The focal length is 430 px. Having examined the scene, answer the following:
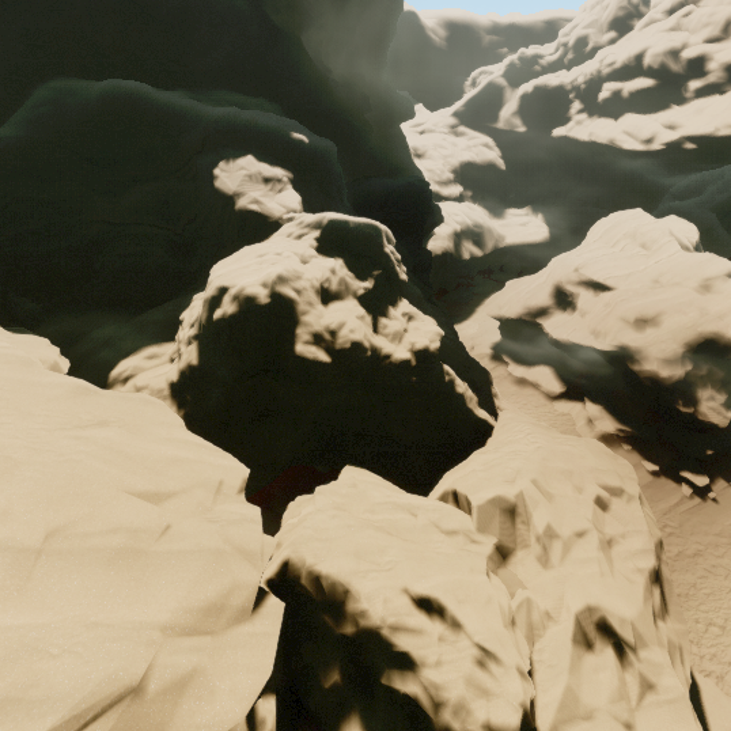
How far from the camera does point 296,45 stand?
29.6 meters

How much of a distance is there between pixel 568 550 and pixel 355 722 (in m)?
6.92

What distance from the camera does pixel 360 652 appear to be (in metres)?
8.03

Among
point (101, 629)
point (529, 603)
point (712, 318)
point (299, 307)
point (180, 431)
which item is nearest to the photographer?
point (101, 629)

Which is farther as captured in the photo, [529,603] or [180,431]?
[529,603]

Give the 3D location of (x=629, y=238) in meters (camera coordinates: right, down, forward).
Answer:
(17.61, -8.38, 28.47)

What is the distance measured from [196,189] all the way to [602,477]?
20.4 metres

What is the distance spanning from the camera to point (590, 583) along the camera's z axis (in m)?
10.6

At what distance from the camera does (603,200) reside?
44030 millimetres

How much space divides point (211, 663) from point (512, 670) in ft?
18.6

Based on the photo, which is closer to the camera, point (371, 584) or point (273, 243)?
point (371, 584)

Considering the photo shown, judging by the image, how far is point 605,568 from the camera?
11.2m

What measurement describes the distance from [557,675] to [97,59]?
34.3 metres

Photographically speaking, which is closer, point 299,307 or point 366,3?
point 299,307

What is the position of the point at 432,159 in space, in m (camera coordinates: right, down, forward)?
(7.49, -22.37, 48.34)

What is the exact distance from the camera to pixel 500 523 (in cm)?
1126

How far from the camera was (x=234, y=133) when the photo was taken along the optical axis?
21.4 m

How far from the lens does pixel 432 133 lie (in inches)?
2082

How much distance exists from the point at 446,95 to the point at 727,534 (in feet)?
256

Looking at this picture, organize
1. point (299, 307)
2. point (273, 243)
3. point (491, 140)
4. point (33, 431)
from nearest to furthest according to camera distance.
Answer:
point (33, 431) → point (299, 307) → point (273, 243) → point (491, 140)

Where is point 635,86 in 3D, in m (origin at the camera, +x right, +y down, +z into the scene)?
(24.65, -25.33, 39.68)

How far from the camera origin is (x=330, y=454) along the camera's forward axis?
17.8 m

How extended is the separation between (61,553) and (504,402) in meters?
18.0
